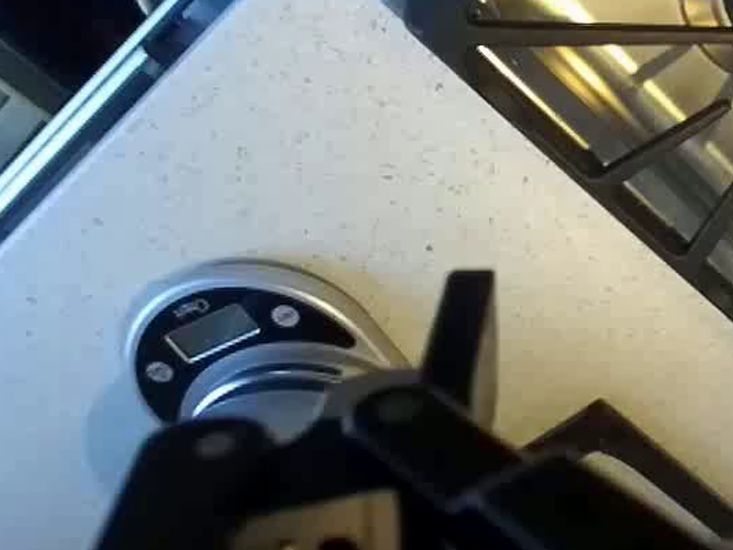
Find the distance between pixel (239, 541) and the pale speckled counter at (291, 196). Answer in a sentence. The direct distance between pixel (239, 541) and the pale speckled counter at (291, 196) works out to 48.1 cm.
How far back from the lens is pixel (586, 456)? Tell me briefly. The depth at pixel (586, 456) is 64.0 cm.
Estimate, in the real 3D scene, the distance from pixel (212, 353) to pixel (190, 343). Answer in a sentence. Pixel (190, 343) lies at a distance from pixel (212, 353) of about 1.4 cm.
What depth would a depth sensor at the camera report for pixel (127, 343)? Answer in a sentence. The estimated depth of pixel (127, 343) from the camera is 64.7 cm.
For the log: distance between pixel (586, 456) and pixel (371, 542)? Answer in a sentence. Measured point to point, pixel (586, 456) and pixel (371, 542) are 54.6 cm apart.
How far back from the lens is pixel (190, 343)? Tell me briefly. The z-distance from the camera to pixel (190, 343) is 62.9 cm.
Looking at this photo, is pixel (371, 542) or the pale speckled counter at (291, 196) farther from where the picture was taken? Answer in a sentence. Between pixel (371, 542) and the pale speckled counter at (291, 196), the greater distance from the camera belongs to the pale speckled counter at (291, 196).
Based on this photo, what's the distance between pixel (64, 532) and pixel (127, 343)? Answer in a sentence. Taking depth into account, pixel (64, 532) and pixel (127, 343) are 20.8 cm apart.
